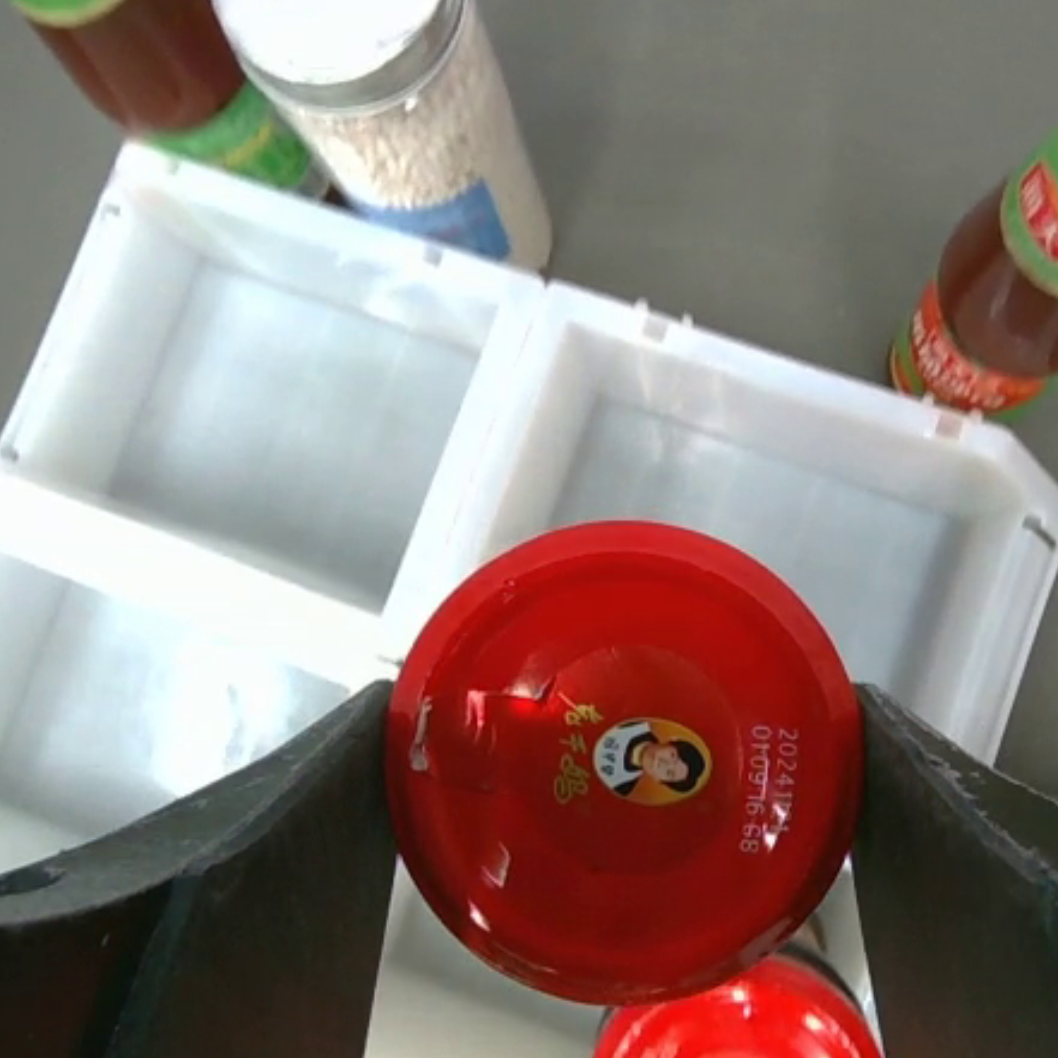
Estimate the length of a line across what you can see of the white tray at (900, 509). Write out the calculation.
Real span ≈ 18.5 cm
Opposite edges: (471, 460), (1036, 622)
Span in pixels = √((1036 - 471)² + (622 - 460)²) = 588 px
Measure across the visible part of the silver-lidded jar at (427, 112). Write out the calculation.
Real span ≈ 5.7 cm
Opposite edges: (312, 153), (505, 86)
Span in pixels = √((505 - 312)² + (153 - 86)²) = 204 px
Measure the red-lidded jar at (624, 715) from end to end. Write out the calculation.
Real span ≈ 6.4 cm
Opposite edges: (624, 524), (624, 1004)
Span in pixels = 1004 - 524 = 480 px
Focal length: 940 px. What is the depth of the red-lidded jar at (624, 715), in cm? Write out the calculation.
Depth = focal length · real span / span in pixels = 940 · 6.4 / 480 = 12.5 cm
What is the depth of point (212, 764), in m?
0.346
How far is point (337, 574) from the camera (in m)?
0.351
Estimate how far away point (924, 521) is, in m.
0.340
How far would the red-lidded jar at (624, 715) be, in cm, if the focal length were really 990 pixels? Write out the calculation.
Depth = focal length · real span / span in pixels = 990 · 6.4 / 480 = 13.2 cm
